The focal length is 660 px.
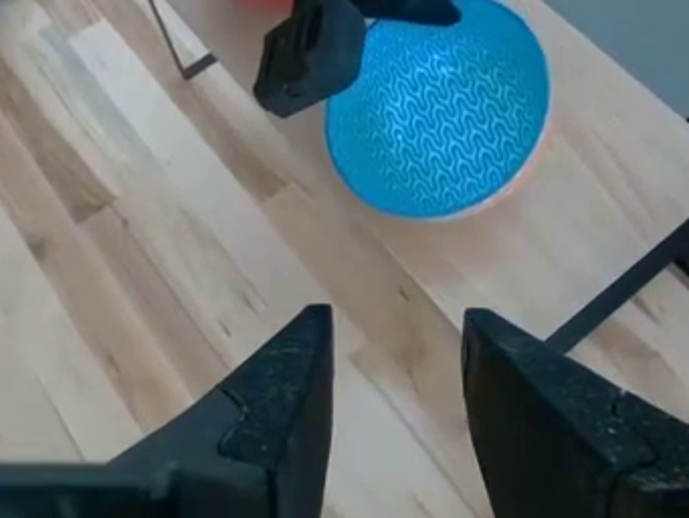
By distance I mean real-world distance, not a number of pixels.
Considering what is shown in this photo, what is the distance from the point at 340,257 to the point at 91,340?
0.684ft

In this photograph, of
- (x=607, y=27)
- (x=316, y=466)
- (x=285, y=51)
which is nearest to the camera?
(x=316, y=466)

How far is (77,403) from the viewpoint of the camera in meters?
0.507

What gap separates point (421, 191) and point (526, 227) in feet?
0.232

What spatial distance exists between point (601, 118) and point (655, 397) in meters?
0.219

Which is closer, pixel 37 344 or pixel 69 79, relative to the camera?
pixel 37 344

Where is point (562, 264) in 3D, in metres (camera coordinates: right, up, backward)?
(0.122, -0.002, -0.370)

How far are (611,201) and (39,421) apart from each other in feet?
1.427

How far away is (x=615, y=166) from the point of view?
38.9 cm

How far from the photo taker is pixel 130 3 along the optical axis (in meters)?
0.649

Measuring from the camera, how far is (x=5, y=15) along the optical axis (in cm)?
65.0

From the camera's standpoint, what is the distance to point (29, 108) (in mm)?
608

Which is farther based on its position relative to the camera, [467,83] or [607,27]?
[607,27]

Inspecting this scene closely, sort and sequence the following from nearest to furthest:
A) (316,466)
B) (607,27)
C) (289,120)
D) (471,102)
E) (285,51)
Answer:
1. (316,466)
2. (285,51)
3. (471,102)
4. (289,120)
5. (607,27)

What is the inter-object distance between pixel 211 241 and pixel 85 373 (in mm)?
141

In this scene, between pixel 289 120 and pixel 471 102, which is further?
pixel 289 120

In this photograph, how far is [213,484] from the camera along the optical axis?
0.140 feet

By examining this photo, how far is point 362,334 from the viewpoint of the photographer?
0.517m

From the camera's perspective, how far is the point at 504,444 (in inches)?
3.43

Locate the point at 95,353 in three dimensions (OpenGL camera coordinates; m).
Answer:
(-0.196, -0.073, -0.521)

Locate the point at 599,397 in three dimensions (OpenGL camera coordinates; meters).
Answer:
(0.029, -0.015, -0.075)

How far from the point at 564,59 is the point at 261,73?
229 mm

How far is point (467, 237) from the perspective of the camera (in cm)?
38.0
